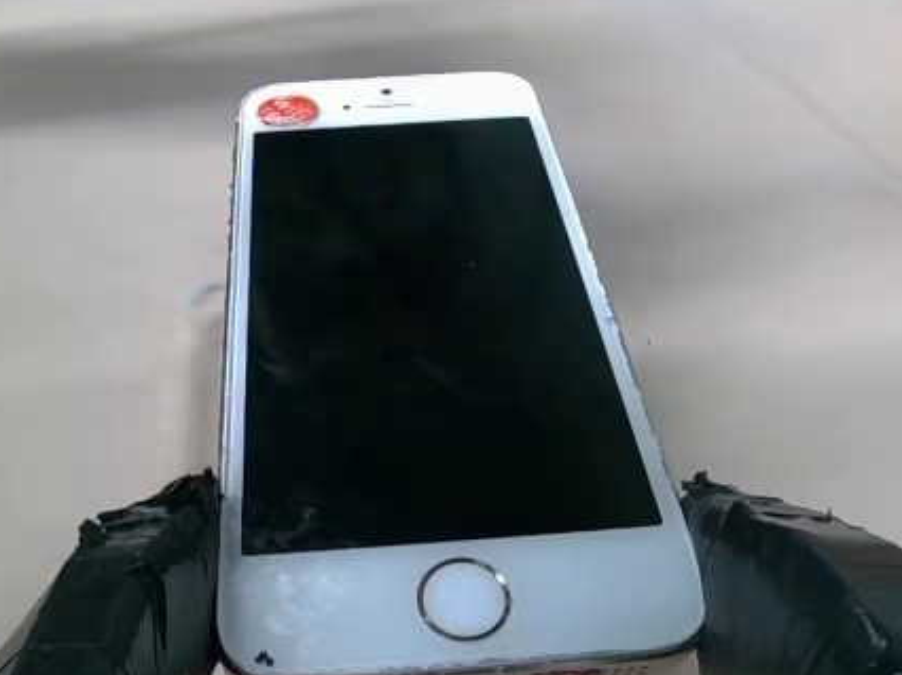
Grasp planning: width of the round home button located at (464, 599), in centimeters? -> approx. 1 cm
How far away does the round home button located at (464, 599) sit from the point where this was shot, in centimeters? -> approx. 9 cm
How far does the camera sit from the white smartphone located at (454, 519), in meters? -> approx. 0.10 m
